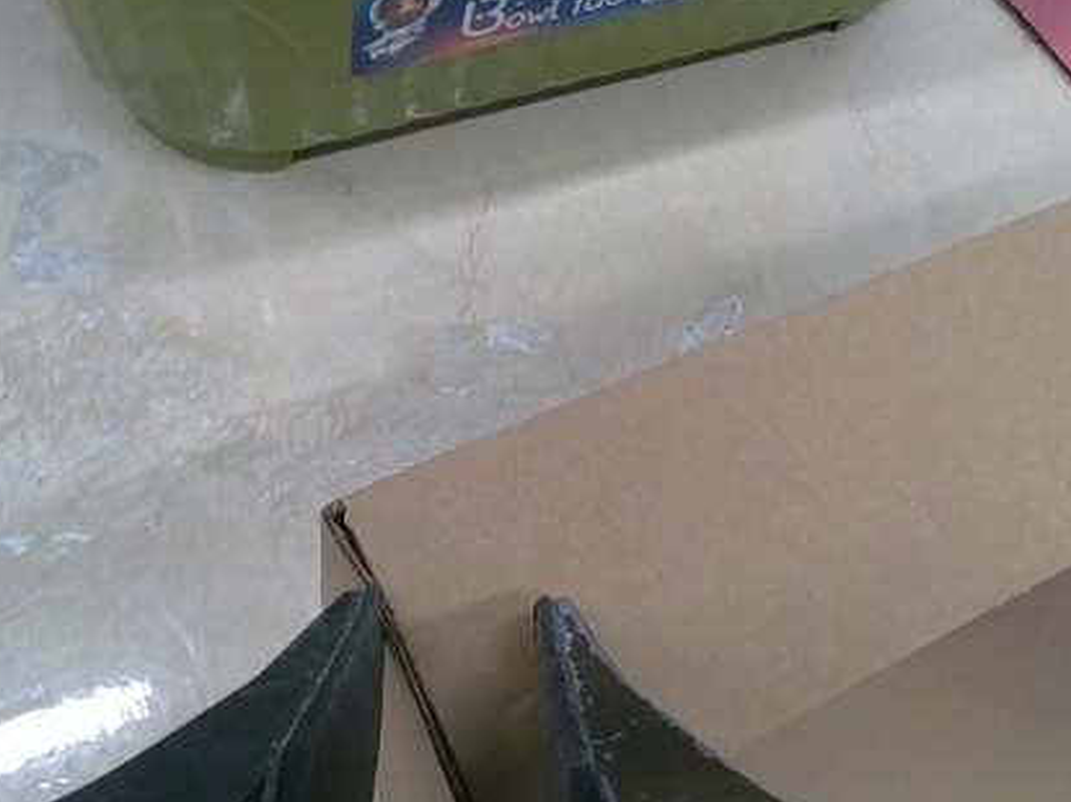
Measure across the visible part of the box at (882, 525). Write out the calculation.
Real span: about 5.9 cm
Edge pixels: (796, 316), (931, 643)
Span in pixels = sqrt((931 - 796)^2 + (643 - 316)^2) = 354 px
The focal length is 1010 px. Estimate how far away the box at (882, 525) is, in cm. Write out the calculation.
Depth = focal length * real span / span in pixels = 1010 * 5.9 / 354 = 16.8 cm
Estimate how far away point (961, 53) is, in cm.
43.1
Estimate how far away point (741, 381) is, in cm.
16.9
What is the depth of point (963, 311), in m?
0.181
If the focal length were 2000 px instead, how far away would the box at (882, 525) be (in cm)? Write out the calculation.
Depth = focal length * real span / span in pixels = 2000 * 5.9 / 354 = 33.3 cm
